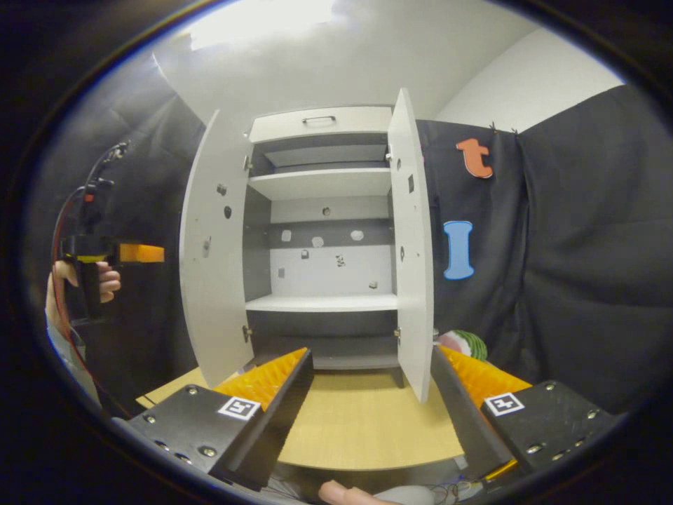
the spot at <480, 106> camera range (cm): 123.2
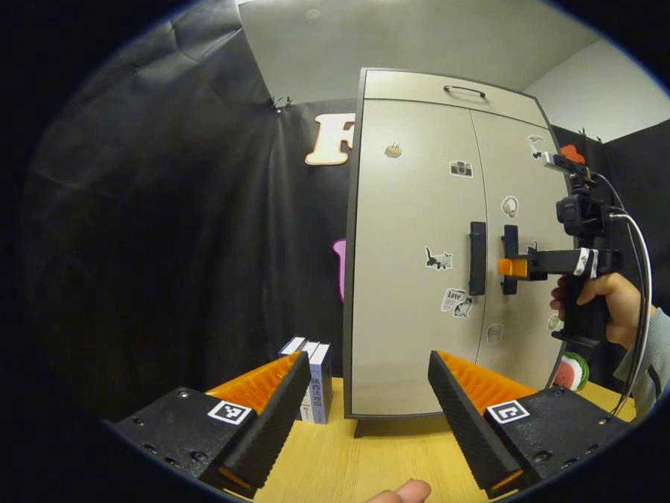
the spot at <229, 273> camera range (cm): 69.6
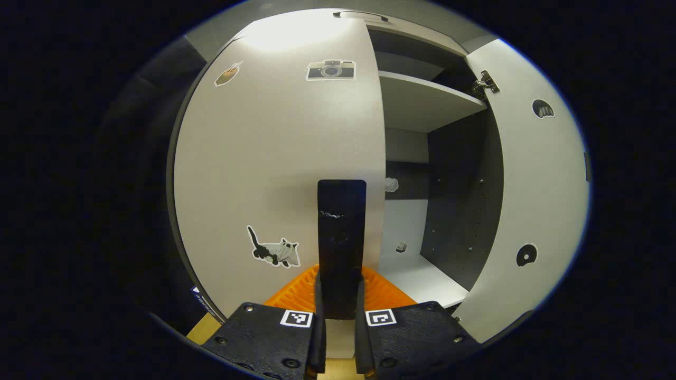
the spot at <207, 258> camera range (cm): 14.2
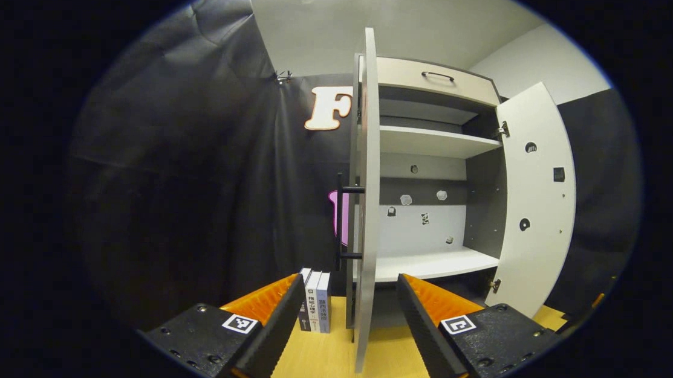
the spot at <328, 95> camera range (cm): 83.5
